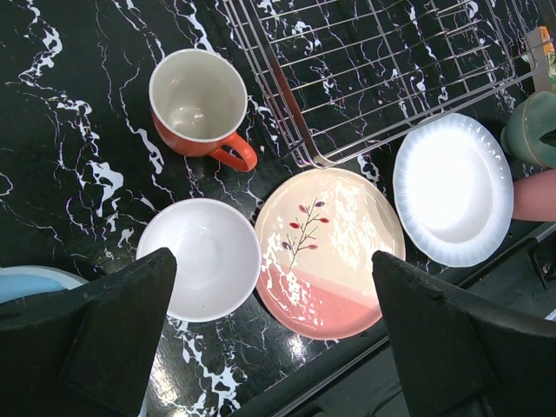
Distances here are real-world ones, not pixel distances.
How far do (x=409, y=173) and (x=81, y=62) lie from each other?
1.313ft

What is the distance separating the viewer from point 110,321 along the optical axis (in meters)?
0.09

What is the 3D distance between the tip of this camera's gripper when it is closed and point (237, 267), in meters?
0.21

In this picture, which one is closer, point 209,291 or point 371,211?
point 209,291

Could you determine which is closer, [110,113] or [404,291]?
[404,291]

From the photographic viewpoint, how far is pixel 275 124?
1.370 feet

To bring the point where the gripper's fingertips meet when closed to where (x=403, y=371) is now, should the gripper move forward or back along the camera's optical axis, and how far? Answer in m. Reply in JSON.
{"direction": "back", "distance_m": 0.036}

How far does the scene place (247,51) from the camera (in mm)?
411

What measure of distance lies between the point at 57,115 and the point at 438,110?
19.49 inches

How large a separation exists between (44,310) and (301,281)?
344 mm

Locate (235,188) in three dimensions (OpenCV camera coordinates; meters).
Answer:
(-0.051, -0.027, 0.396)

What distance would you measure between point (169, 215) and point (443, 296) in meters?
0.28

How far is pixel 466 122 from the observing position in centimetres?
46.6

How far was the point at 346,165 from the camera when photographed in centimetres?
44.7

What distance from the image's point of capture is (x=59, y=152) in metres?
0.34

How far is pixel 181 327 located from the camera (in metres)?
0.36

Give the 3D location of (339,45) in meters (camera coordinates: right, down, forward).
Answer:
(0.081, -0.226, 0.457)

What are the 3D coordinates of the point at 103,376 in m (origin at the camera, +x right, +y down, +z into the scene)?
(-0.045, 0.042, 0.086)

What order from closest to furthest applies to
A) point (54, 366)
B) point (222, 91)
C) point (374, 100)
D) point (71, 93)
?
1. point (54, 366)
2. point (222, 91)
3. point (71, 93)
4. point (374, 100)

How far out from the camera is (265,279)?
1.275 feet

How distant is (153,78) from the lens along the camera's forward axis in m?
0.28

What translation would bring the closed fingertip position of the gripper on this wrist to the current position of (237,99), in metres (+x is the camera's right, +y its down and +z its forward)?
(-0.036, -0.122, 0.160)

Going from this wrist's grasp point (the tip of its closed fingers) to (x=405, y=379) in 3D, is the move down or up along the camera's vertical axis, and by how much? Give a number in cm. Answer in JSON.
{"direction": "down", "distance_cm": 3.7}

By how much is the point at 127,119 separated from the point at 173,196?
0.315 feet

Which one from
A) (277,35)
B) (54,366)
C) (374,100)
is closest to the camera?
(54,366)

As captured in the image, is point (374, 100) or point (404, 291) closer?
point (404, 291)

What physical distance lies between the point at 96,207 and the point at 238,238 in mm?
149
